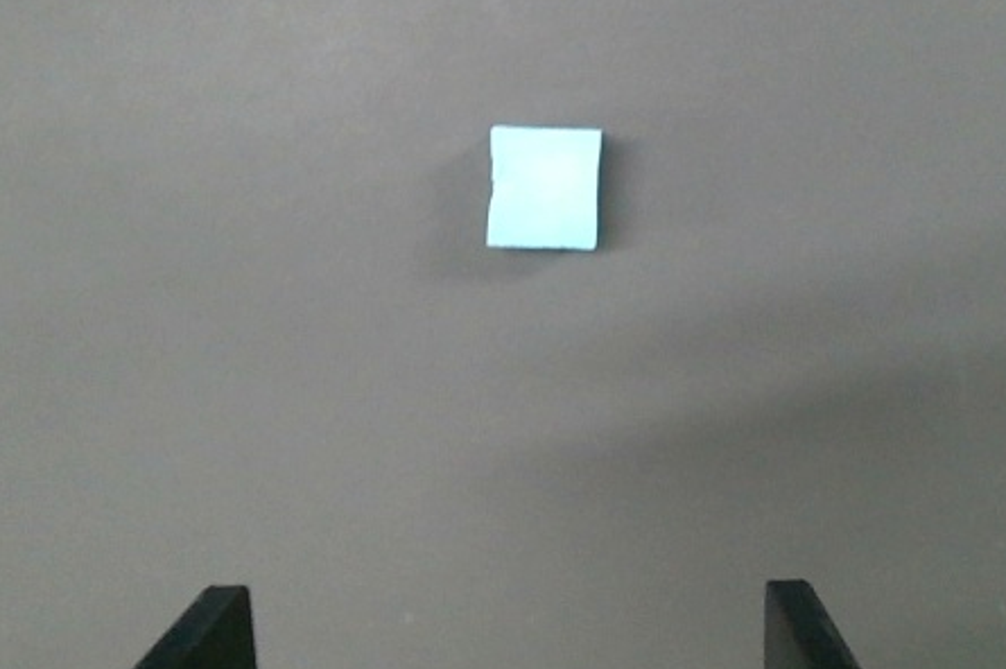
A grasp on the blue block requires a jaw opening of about 2.1 in.
